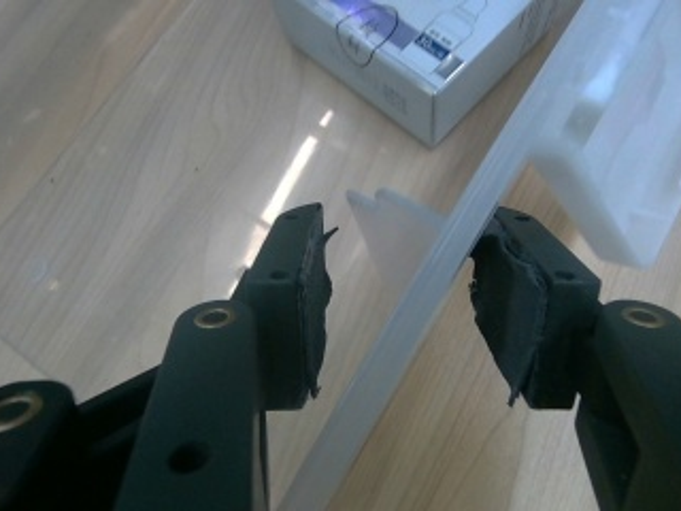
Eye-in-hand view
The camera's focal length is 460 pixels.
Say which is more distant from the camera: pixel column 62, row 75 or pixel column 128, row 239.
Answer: Pixel column 62, row 75 is deeper.
